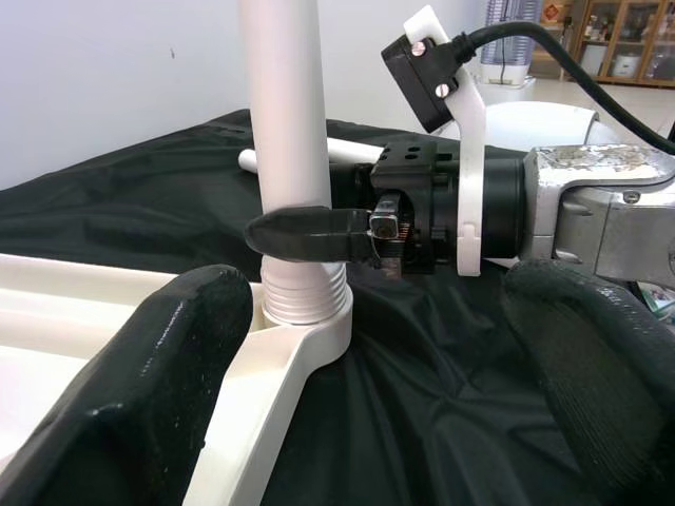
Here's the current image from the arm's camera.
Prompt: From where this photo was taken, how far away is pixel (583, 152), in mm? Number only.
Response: 186

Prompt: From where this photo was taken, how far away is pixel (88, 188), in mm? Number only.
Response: 526

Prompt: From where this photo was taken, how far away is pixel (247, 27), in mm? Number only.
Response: 203

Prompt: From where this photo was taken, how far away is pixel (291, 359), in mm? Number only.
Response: 231

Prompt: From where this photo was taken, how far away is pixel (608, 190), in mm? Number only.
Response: 165

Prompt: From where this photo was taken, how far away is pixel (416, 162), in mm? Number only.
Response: 197

